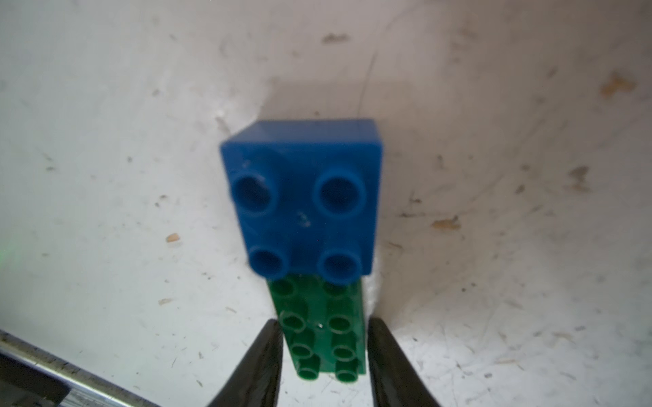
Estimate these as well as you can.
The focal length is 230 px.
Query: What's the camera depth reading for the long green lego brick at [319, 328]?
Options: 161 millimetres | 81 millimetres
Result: 81 millimetres
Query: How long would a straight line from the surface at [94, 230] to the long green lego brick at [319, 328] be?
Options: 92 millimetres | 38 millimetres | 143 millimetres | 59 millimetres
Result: 92 millimetres
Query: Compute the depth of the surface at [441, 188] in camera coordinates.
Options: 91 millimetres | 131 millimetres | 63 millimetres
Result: 63 millimetres
